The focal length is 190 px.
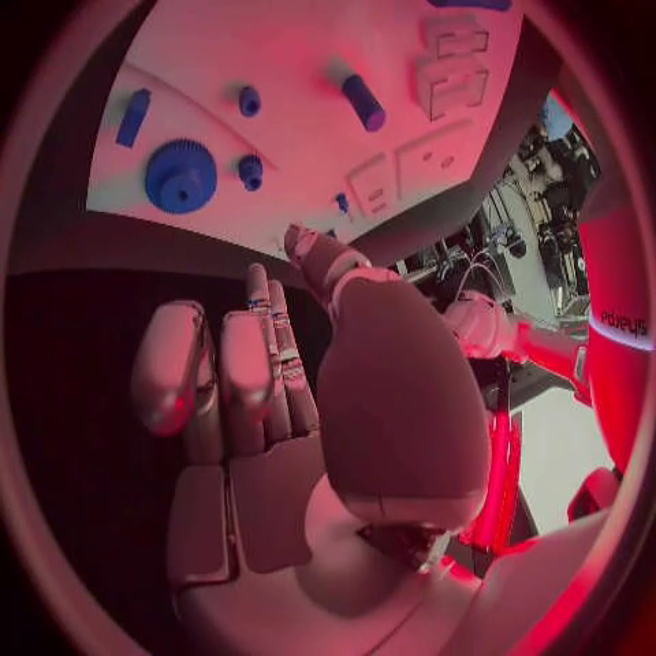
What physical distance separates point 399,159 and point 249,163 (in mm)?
173

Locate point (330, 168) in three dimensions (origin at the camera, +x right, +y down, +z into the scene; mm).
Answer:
(8, -139, 174)

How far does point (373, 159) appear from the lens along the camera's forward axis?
17.5 cm

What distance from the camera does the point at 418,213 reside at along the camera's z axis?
0.338 metres

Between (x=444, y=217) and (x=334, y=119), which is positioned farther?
(x=444, y=217)

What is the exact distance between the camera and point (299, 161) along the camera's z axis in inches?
6.00

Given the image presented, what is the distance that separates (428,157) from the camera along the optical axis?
179 mm

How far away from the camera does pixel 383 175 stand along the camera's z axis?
0.653ft

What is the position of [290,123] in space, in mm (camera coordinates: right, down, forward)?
(-25, -129, 111)

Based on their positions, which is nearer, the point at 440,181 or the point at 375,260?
the point at 440,181

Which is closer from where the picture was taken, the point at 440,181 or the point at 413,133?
the point at 413,133

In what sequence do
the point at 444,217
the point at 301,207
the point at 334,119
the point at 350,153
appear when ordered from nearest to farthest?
the point at 334,119 < the point at 350,153 < the point at 301,207 < the point at 444,217

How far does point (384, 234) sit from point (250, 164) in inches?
13.16

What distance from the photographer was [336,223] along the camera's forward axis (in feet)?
0.932

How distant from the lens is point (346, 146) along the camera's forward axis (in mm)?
150

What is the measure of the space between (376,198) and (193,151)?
234mm

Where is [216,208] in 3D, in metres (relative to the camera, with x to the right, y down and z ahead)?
(-0.112, -0.101, 0.162)

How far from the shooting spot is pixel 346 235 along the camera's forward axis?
1.097ft

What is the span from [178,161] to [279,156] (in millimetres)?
86

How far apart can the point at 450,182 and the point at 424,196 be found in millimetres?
56

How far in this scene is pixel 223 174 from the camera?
0.429ft

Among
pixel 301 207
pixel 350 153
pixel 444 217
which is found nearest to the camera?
pixel 350 153

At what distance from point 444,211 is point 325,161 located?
1.182 ft
